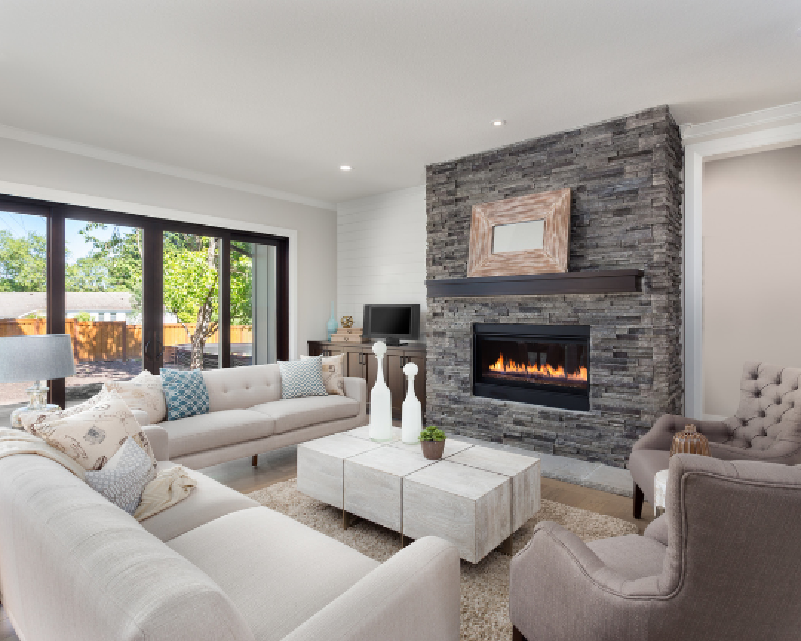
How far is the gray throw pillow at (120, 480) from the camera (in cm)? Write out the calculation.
Edge pixels: (85, 470), (136, 509)
Real span ≈ 24.0 cm
Span in the image = √((136 − 85)² + (509 − 470)²) = 64 px
Focal length ≈ 480 px
Distance from the camera = focal length × real span / span in the image = 480 × 24.0 / 64 = 180.0 cm
